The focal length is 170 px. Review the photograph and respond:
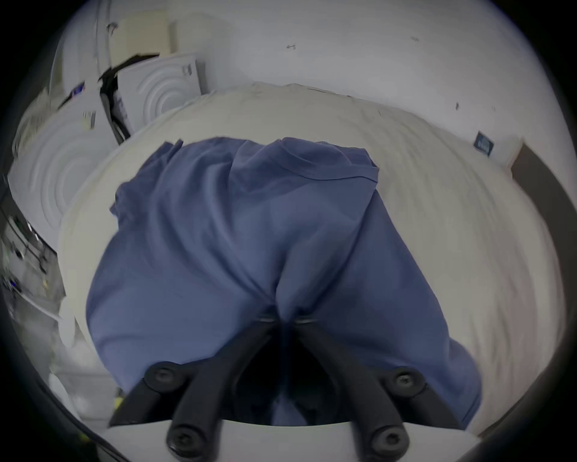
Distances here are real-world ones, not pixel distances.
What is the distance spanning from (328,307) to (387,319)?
4.9cm

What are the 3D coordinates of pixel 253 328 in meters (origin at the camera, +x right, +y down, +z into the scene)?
(-0.018, 0.050, 0.079)

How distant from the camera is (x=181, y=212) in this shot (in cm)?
16.0

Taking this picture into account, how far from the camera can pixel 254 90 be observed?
1.929ft

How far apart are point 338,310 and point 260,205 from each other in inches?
4.34

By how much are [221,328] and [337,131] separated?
352 mm

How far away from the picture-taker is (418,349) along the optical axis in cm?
8.6

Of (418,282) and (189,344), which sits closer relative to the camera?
(189,344)

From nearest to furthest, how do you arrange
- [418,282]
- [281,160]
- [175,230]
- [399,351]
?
[399,351], [418,282], [175,230], [281,160]

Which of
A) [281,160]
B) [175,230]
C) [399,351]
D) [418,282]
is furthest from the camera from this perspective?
[281,160]

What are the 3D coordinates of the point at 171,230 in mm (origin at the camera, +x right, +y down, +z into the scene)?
(-121, -2, 151)

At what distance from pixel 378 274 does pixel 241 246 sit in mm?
117

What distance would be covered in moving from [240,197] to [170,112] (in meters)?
0.71

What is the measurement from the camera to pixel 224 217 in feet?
0.49

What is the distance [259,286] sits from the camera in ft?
0.41

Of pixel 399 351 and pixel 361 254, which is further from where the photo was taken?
pixel 361 254

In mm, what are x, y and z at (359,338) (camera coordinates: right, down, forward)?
(52, 77, 102)

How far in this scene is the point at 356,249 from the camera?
0.465 feet

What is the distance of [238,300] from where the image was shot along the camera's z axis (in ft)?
0.40

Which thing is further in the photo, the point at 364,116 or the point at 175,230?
the point at 364,116

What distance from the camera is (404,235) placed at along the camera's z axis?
0.15 meters

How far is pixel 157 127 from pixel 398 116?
85.8 centimetres

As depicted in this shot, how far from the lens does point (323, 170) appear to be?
0.17m
